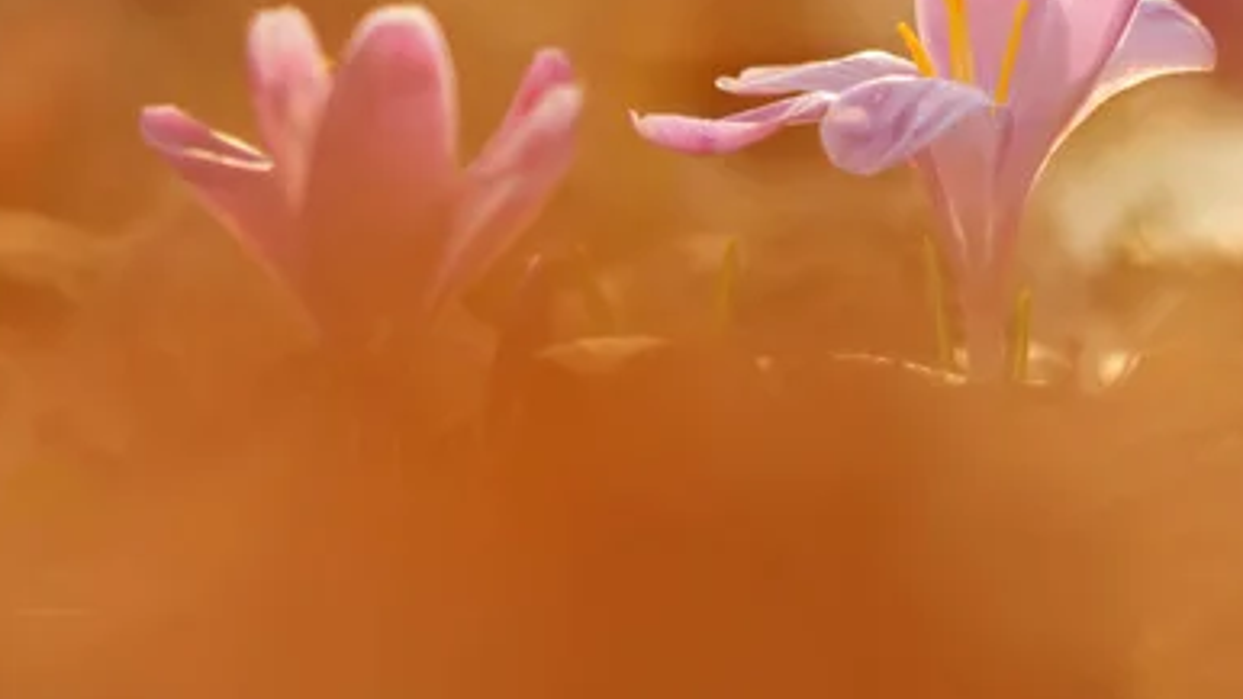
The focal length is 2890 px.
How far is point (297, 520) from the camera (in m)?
0.277
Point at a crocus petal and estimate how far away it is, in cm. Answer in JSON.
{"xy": [381, 175], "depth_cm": 27.9}
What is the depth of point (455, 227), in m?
0.280
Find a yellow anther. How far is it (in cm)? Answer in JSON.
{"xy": [958, 11], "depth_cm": 28.2}
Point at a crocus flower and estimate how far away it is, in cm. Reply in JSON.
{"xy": [983, 69], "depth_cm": 28.3}
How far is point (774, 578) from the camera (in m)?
0.272
